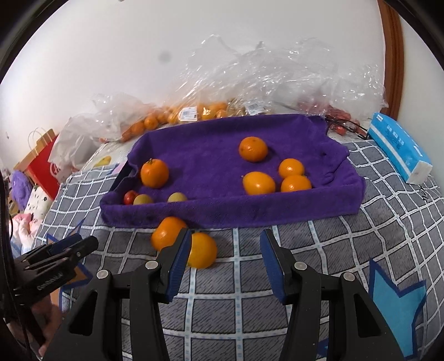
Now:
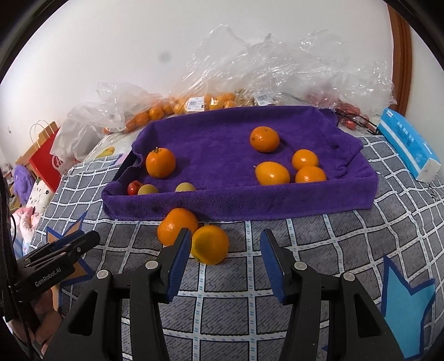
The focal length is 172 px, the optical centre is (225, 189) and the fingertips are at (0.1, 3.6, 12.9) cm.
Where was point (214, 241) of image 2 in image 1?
[204, 248]
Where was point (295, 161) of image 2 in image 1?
[282, 170]
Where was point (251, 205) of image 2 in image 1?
[238, 213]
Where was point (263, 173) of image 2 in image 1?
[250, 183]
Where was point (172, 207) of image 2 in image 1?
[165, 216]
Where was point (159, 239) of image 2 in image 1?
[154, 246]
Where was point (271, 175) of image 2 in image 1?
[257, 185]
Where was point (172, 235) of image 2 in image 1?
[165, 242]
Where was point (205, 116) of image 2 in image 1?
[197, 127]
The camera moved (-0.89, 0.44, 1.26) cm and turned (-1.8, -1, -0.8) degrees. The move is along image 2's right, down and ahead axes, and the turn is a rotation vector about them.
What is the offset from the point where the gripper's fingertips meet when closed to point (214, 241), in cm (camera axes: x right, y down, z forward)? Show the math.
In image 1: (204, 248)
Lens distortion: small
Corrected for the turn = (204, 248) rotated by (1.8, 1, 0.8) degrees = (206, 242)
Shift in x = 206 - 214 = -8 px, too small to triangulate
Depth by eye: about 13.2 cm
Right of the camera: about -0.9 cm
Down from the camera: about 4.2 cm
From the fingertips = (right, down, depth) - fingertips = (-0.9, 4.2, 13.2) - (0.1, 3.6, 12.9) = (-1.0, 0.6, 0.3) cm
If I closed now, would that point be between the fingertips? yes
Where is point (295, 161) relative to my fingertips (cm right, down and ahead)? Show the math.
In image 1: (282, 170)
Lens distortion: small
Corrected for the turn = (282, 170) rotated by (1.8, 1, 0.8) degrees = (286, 165)
Shift in x = 286 - 295 = -9 px, too small to triangulate
Depth by eye: about 18.8 cm
Right of the camera: about 8.3 cm
Down from the camera: about -3.3 cm
From the fingertips = (right, down, depth) - fingertips = (8.3, -3.3, 18.8) - (0.1, 3.6, 12.9) = (8.2, -6.9, 5.9) cm
If I closed now, would that point be between the fingertips? no
